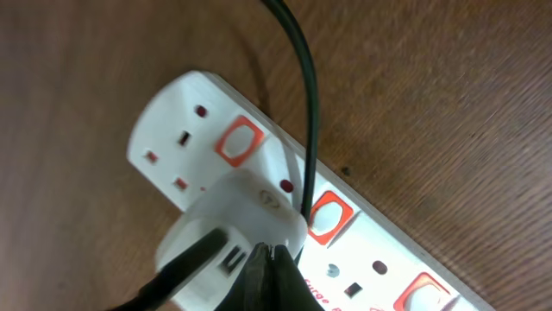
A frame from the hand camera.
How far into the scene is the red switch @ (329,215), counting from the camera in mm? -> 124 millimetres
is the camera less than 200 millimetres away from the white adapter @ (223,219) -> yes
How much farther than the surface at (312,174) is the surface at (40,294) from the camera in mm? -> 145 millimetres
Distance of the strip @ (172,130) relative to the red switch @ (329,215) in mm? -> 87 millimetres
Along the viewing direction, how far away is the strip @ (172,130) in mm? -> 141 millimetres
